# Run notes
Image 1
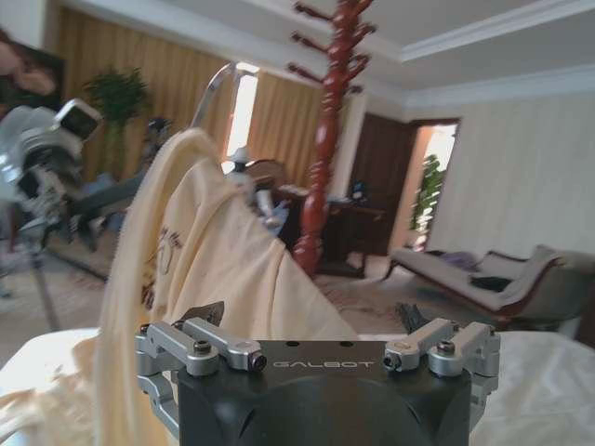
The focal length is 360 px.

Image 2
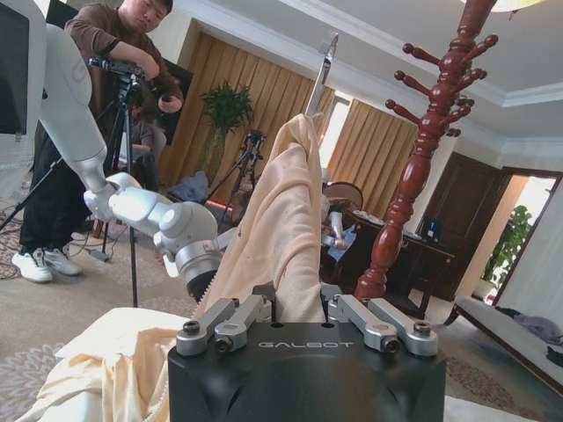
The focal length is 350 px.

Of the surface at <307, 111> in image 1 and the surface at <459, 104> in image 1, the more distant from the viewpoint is the surface at <307, 111> in image 1.
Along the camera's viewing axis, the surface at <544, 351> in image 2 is 284 centimeters out.
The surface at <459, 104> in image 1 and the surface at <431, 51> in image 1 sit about 116 centimeters from each other.
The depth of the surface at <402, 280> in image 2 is 393 centimeters.
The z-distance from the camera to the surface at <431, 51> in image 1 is 366 centimeters.
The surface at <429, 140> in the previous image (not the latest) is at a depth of 517 centimeters.
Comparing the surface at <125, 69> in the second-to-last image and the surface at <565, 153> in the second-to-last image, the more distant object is the surface at <125, 69> in the second-to-last image.
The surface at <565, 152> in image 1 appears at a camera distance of 334 centimeters.
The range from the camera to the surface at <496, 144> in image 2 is 484 centimeters.
